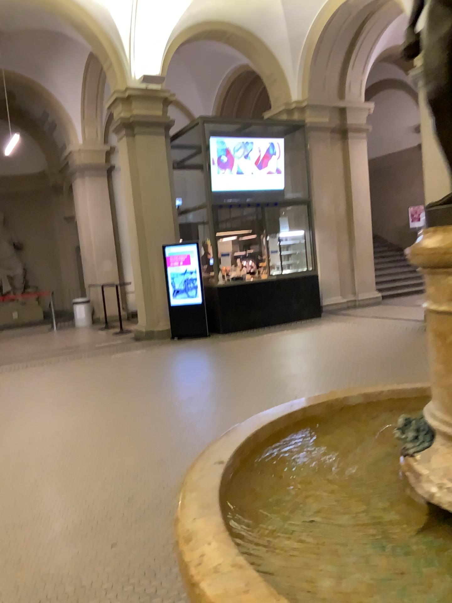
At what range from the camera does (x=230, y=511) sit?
1507mm

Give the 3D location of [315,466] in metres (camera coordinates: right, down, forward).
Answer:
(0.33, 0.62, 1.81)

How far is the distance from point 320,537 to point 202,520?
14.7 inches

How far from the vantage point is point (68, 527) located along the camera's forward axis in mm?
2850

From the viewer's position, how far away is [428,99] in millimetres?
1297

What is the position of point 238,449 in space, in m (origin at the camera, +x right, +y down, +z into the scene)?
(0.05, 0.56, 1.80)

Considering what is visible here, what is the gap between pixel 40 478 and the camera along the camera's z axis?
3.55m

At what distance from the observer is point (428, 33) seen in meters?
1.27

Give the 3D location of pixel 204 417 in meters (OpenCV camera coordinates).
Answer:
(-0.18, 1.11, 4.55)

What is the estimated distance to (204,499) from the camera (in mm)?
1392

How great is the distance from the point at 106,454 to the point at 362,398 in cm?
232

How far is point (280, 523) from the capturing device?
4.85 feet

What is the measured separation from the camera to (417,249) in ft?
4.44

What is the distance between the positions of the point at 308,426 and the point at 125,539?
4.20 ft

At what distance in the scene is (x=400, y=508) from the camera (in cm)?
149
